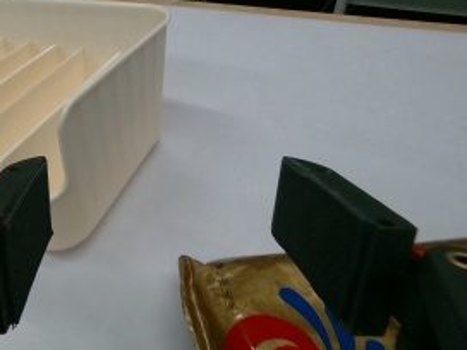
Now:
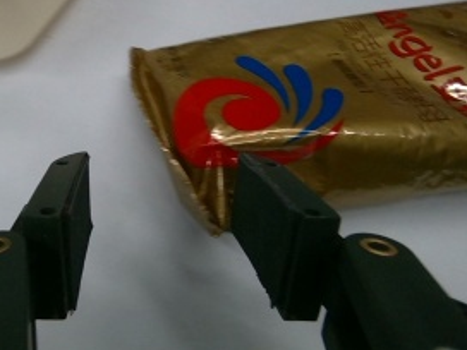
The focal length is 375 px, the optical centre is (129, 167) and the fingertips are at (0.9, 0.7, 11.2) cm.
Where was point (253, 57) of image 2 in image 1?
[295, 290]
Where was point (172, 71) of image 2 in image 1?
[220, 297]
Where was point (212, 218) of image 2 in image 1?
out of view
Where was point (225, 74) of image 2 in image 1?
[270, 310]
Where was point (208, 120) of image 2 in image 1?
out of view
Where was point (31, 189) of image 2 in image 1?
out of view
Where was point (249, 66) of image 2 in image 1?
[293, 300]
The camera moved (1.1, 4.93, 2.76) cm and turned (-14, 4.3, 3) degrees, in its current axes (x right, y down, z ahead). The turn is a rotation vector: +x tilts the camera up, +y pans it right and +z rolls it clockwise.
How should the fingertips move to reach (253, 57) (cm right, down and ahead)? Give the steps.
Same point in image 1: (295, 290)
Lens distortion: small
Without the rotation = (295, 290) rotated by (14, -4.3, -3) degrees = (259, 185)
Parallax in y = 185 - 57 = 128 px
Pixels from centre = 185 - 167 = 18 px
Depth = (focal length * move down - pixels from centre * move ahead) / parallax = (375 * 4.93 - 18 * 2.76) / 128 = (1848.75 - 49.68) / 128 = 1799.07 / 128 = 14.1 cm
Right of the camera = (x - centre x) * depth / focal length = (253 - 129) * 14.1 / 375 = 4.7 cm
Down from the camera = (y - centre y) * depth / focal length = (57 - 167) * 14.1 / 375 = -4.1 cm
Offset = (right, down, depth) - fingertips = (4.7, -4.1, 14.1) - (0.9, 0.7, 11.2) = (3.8, -4.8, 2.9) cm
If I closed now, would that point be between the fingertips? no
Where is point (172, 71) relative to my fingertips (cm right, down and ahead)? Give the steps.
Same point in image 1: (220, 297)
Lens distortion: small
Without the rotation = (220, 297) rotated by (14, -4.3, -3) degrees = (191, 196)
Parallax in y = 196 - 71 = 125 px
Pixels from centre = 196 - 167 = 29 px
Depth = (focal length * move down - pixels from centre * move ahead) / parallax = (375 * 4.93 - 29 * 2.76) / 125 = (1848.75 - 80.04) / 125 = 1768.71 / 125 = 14.1 cm
Right of the camera = (x - centre x) * depth / focal length = (172 - 129) * 14.1 / 375 = 1.6 cm
Down from the camera = (y - centre y) * depth / focal length = (71 - 167) * 14.1 / 375 = -3.6 cm
Offset = (right, down, depth) - fingertips = (1.6, -3.6, 14.1) - (0.9, 0.7, 11.2) = (0.7, -4.3, 2.9) cm
If I closed now, would that point be between the fingertips? no
